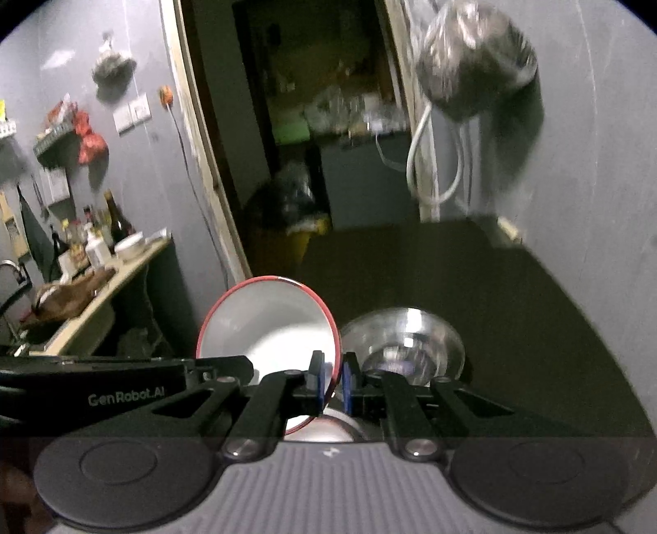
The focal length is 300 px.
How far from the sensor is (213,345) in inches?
6.40

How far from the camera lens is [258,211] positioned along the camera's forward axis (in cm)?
191.1

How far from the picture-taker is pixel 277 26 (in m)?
1.548

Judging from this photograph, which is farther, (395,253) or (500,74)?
(395,253)

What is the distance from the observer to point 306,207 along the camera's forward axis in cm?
190.4

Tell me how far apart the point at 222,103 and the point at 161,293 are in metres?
1.313

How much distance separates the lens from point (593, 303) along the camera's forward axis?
327 millimetres

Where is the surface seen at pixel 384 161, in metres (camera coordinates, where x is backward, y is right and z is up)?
(-1.241, 0.223, 0.531)

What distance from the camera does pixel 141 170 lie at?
91.5 centimetres

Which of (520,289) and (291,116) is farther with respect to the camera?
(291,116)

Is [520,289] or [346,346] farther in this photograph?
[520,289]

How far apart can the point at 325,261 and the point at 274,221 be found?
1374 millimetres

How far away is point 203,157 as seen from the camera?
0.917 meters

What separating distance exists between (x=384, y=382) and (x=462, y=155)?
0.893 m

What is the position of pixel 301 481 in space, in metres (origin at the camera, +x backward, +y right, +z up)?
(-0.045, -0.006, -0.034)

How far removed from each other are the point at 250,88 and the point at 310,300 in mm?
2236

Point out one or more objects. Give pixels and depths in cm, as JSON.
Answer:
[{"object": "dark counter", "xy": [513, 329], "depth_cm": 36.9}, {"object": "steel bowl", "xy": [405, 343], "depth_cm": 38.1}]

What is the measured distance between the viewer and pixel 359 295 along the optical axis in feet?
1.679
